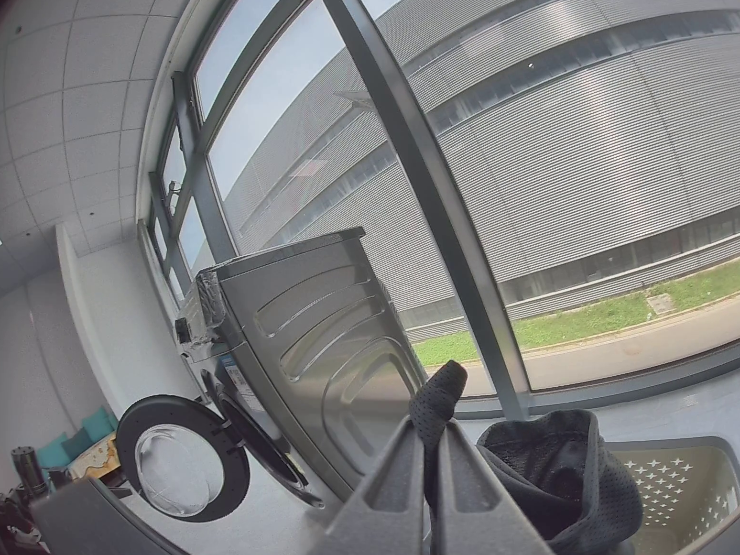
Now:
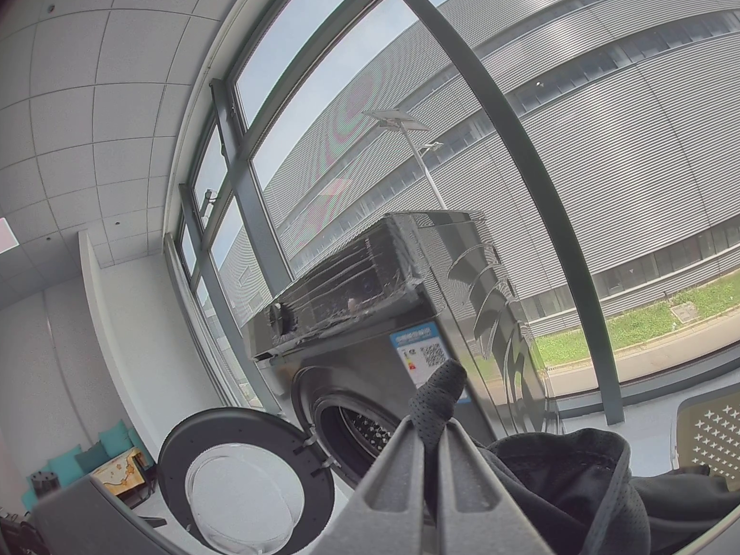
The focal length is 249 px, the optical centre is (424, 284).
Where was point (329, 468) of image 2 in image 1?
[243, 447]
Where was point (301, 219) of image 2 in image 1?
[248, 215]
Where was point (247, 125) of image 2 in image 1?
[203, 118]
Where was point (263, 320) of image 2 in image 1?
[177, 327]
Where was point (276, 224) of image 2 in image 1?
[229, 218]
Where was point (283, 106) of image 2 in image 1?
[232, 103]
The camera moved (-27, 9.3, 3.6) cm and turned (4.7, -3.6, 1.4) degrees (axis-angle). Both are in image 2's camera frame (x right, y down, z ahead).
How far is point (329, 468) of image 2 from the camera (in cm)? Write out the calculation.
In image 1: (243, 447)
Lens distortion: too large to triangulate
Depth by eye ≈ 53.4 cm
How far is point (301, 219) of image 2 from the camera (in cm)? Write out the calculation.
In image 1: (248, 215)
Lens distortion: too large to triangulate
Depth by eye ≈ 131.8 cm
